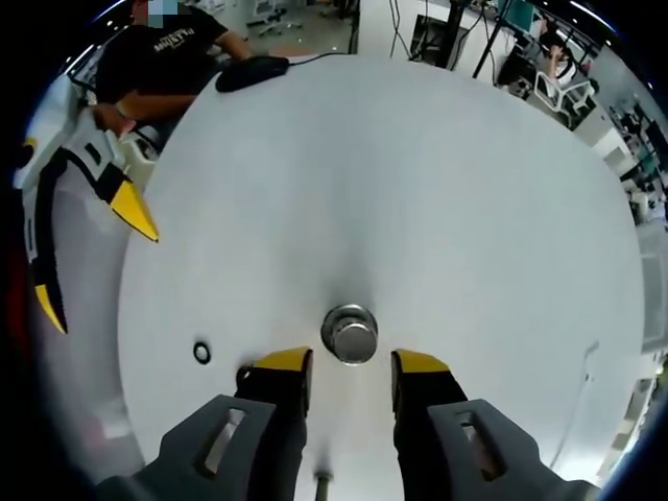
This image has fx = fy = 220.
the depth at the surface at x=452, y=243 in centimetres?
I'd estimate 16.1 centimeters.
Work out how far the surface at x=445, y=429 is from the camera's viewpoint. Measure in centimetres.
Looks like 4.3 centimeters.
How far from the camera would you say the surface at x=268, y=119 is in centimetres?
About 20.0 centimeters from the camera.
